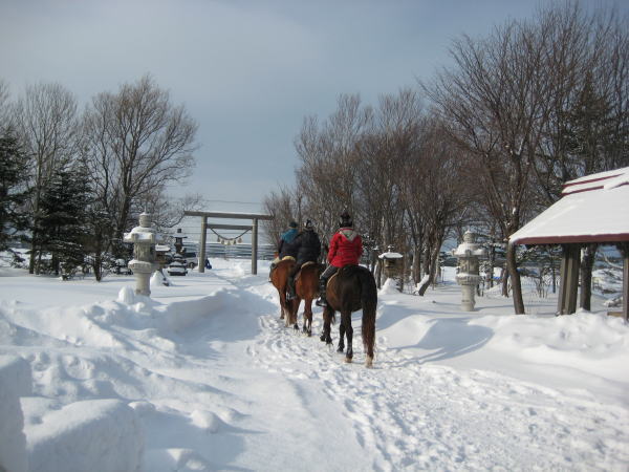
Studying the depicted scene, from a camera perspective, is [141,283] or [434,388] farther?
[141,283]

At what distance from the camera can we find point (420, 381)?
532cm

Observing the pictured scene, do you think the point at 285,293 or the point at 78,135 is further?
the point at 78,135

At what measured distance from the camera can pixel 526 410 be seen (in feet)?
14.0

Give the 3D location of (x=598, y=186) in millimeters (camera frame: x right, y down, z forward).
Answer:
(6213, -1091, 9062)

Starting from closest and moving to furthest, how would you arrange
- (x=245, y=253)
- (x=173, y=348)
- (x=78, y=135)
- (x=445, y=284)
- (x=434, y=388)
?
(x=434, y=388)
(x=173, y=348)
(x=78, y=135)
(x=445, y=284)
(x=245, y=253)

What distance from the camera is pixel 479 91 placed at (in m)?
10.4

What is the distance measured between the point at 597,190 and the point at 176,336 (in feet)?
30.1

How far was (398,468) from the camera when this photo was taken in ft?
9.86

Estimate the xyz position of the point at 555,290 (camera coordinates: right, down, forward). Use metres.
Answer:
(13.64, 3.06, 23.45)

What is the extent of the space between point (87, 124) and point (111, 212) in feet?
16.8

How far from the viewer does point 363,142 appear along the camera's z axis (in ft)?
69.0

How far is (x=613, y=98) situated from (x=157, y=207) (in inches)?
1263

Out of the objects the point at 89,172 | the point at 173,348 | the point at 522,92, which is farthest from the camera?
the point at 89,172

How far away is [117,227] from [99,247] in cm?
594

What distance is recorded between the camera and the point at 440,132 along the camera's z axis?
1391 centimetres

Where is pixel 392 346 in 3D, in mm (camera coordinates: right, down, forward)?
(1425, 2018, 7547)

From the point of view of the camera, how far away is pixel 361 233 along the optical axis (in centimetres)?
2567

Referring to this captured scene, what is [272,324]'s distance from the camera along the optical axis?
9.70 meters

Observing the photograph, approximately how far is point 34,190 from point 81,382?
59.0 feet

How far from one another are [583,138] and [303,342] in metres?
9.29

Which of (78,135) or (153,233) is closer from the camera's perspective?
(153,233)

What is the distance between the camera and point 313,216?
2588cm
